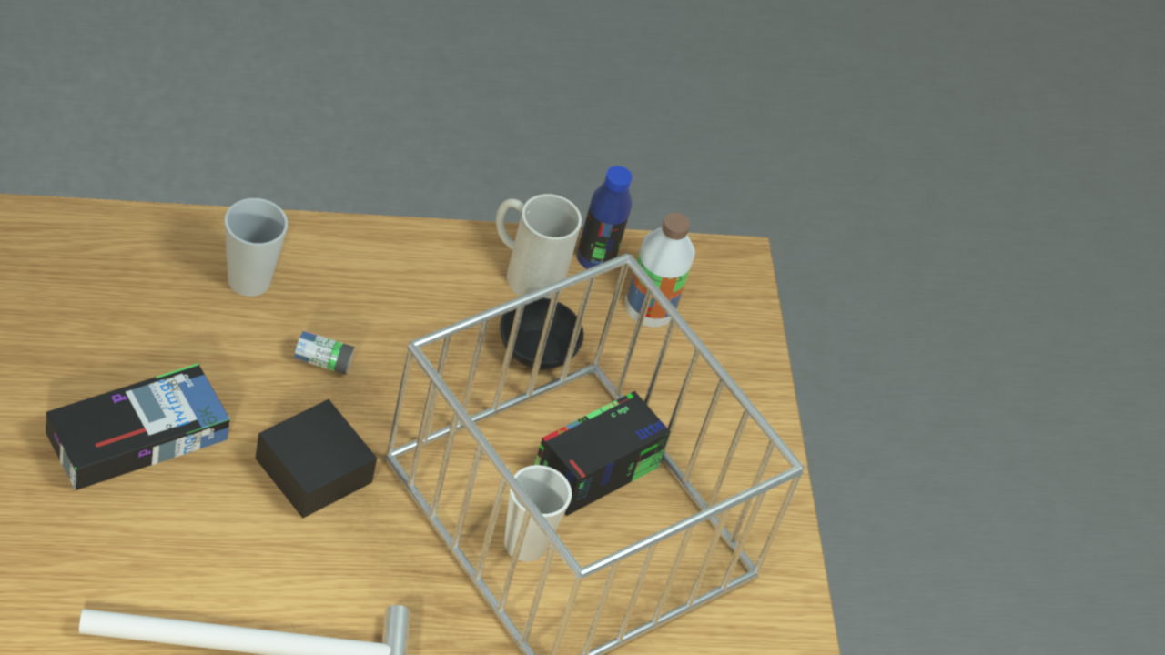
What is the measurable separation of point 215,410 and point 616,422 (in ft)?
1.432

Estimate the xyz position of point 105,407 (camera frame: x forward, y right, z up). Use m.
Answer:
(2.632, -0.510, -0.085)

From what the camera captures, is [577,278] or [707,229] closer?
[577,278]

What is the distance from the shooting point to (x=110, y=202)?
2.864 metres

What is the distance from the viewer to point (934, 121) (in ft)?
14.894

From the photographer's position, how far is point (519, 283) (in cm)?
287.4

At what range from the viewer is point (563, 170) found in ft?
14.079

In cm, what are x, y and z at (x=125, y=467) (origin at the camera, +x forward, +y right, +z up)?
(261.9, -48.6, -14.9)

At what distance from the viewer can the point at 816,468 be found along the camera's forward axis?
13.050 ft

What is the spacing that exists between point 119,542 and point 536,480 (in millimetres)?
442

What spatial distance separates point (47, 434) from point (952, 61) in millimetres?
2461

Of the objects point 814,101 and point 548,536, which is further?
point 814,101

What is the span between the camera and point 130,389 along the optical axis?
2.652 meters

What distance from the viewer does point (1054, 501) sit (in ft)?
13.204

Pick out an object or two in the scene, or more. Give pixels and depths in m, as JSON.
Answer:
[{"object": "bottle", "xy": [663, 267], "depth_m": 2.814}, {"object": "cup", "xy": [548, 500], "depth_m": 2.640}]

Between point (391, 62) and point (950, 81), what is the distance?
3.464 ft

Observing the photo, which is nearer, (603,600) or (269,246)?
(603,600)

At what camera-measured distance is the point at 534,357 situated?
111.32 inches
